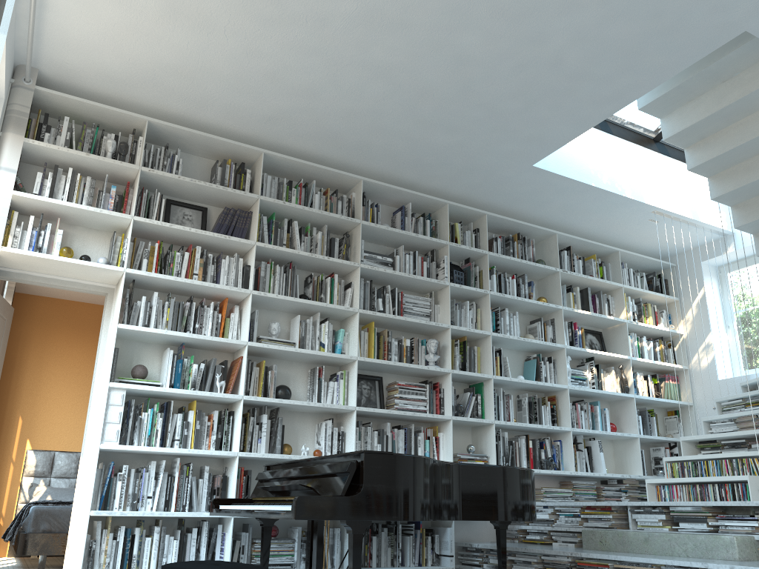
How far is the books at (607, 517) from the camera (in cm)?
464.1
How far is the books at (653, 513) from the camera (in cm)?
429.1
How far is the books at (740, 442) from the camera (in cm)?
514.8
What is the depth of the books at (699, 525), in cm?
401.7
